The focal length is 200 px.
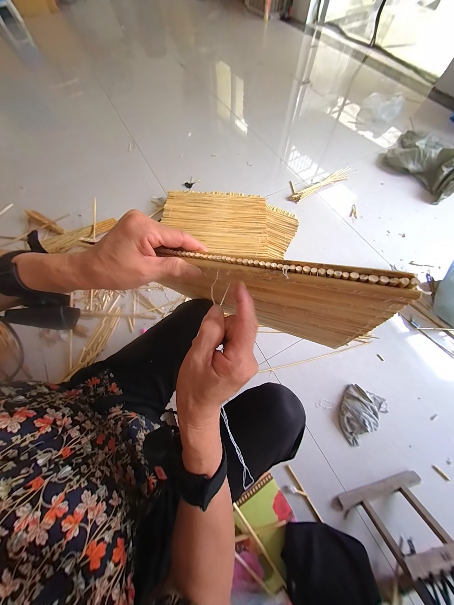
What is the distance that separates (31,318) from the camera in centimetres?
24.0

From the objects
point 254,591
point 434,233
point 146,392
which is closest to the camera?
point 146,392

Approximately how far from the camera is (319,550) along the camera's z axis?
564 millimetres

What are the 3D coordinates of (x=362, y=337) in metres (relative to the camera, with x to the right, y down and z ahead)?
(0.582, 0.152, 0.839)

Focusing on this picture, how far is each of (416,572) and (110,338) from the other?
105.9 centimetres

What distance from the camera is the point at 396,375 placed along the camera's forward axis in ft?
2.54

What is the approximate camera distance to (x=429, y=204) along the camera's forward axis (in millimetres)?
1137

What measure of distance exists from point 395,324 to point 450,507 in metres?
0.59

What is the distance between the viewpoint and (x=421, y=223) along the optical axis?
1088 mm

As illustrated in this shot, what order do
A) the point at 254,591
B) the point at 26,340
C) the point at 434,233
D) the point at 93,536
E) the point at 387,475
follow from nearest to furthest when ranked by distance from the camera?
the point at 93,536 < the point at 254,591 < the point at 387,475 < the point at 26,340 < the point at 434,233

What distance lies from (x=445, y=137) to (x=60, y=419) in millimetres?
2348

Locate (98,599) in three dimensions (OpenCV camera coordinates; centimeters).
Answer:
(-10.7, 24.9, 16.3)

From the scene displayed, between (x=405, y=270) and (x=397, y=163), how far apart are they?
0.76 meters

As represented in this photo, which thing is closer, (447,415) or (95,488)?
(95,488)

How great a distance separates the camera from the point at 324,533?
0.60 meters

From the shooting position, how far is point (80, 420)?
0.25m

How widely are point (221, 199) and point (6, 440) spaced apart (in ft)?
3.80

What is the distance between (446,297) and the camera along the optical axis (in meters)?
0.84

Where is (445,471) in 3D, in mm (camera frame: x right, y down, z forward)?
(731, 564, 651)

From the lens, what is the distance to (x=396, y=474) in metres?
0.67

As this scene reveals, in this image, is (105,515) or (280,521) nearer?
(105,515)

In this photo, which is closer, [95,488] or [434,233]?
[95,488]

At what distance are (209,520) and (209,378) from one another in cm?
16.8
